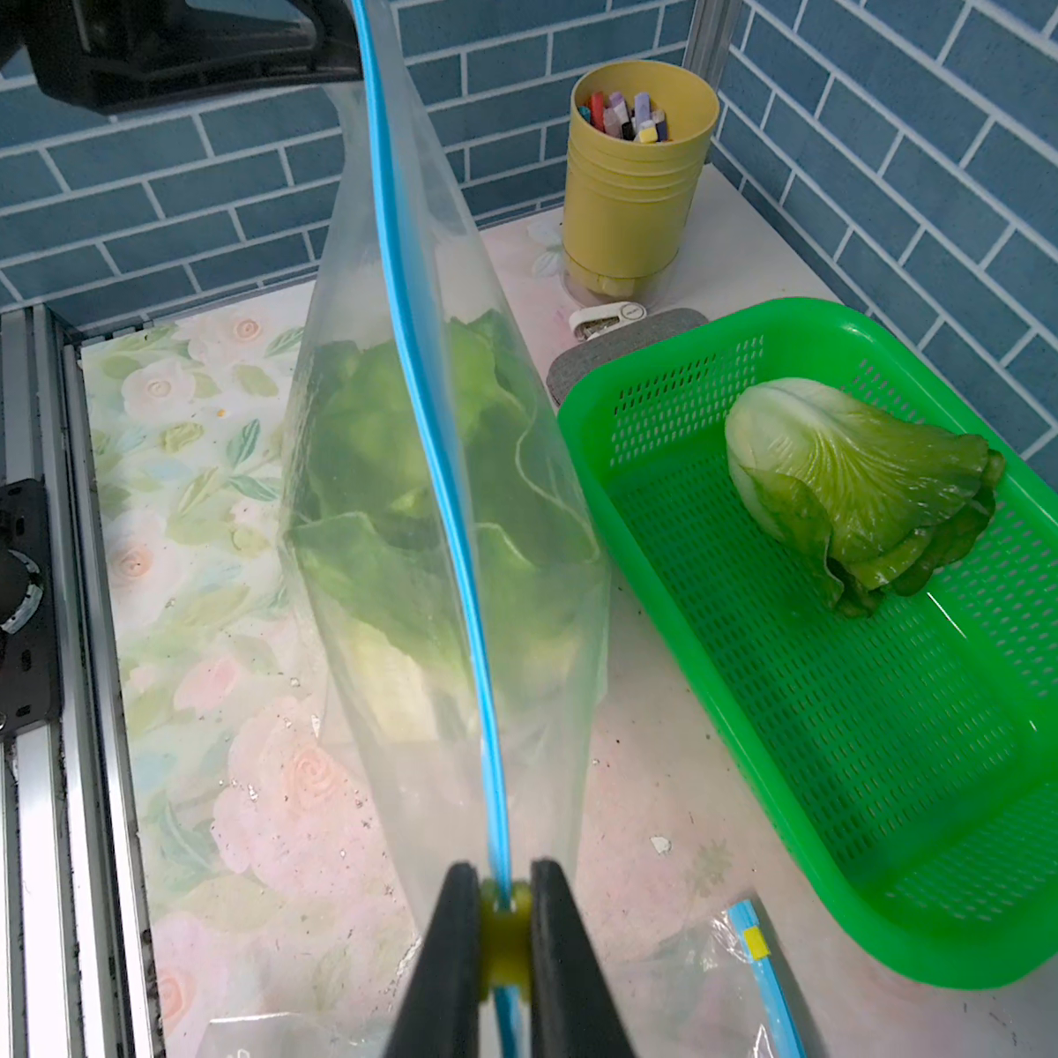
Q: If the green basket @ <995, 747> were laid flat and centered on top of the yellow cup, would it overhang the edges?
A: yes
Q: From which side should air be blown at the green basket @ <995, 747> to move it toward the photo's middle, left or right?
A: right
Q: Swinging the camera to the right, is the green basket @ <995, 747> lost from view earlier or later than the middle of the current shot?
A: later
